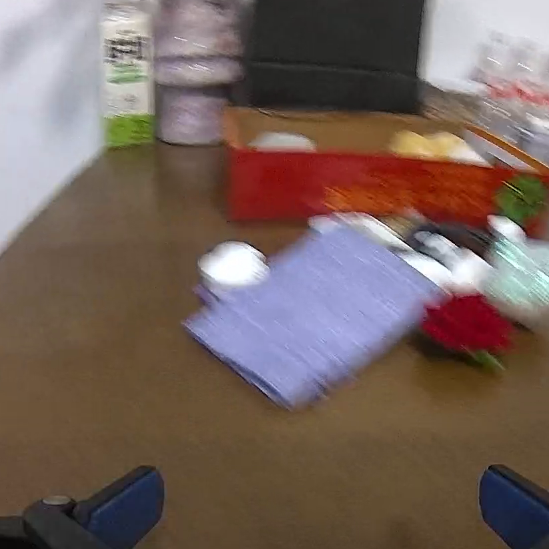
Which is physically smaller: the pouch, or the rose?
The rose
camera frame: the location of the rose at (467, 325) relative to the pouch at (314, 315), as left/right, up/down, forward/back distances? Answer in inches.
3.5 in right / 0.3 in down / 0.8 in back
